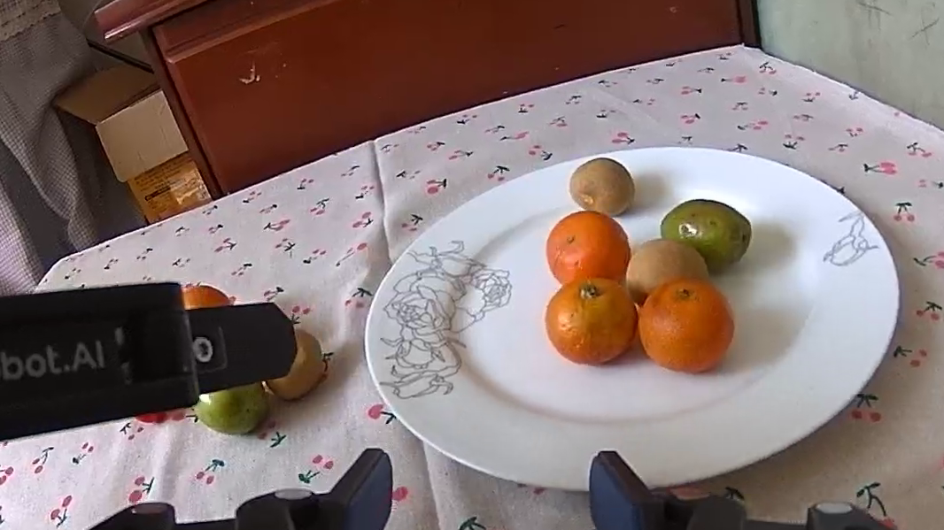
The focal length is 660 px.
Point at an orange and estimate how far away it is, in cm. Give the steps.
Location: (684, 319)
Endpoints: (638, 325), (734, 325)
Size in pixels = 734 - 638 = 96 px
Real size ≈ 3.1 cm
Distance = focal length · real size / size in pixels = 660 · 3.1 / 96 = 21.3 cm
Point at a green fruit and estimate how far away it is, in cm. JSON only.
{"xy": [705, 224], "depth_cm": 23.4}
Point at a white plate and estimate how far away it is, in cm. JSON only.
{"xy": [463, 364], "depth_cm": 23.7}
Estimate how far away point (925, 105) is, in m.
0.290
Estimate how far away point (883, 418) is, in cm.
17.6
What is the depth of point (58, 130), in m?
0.552
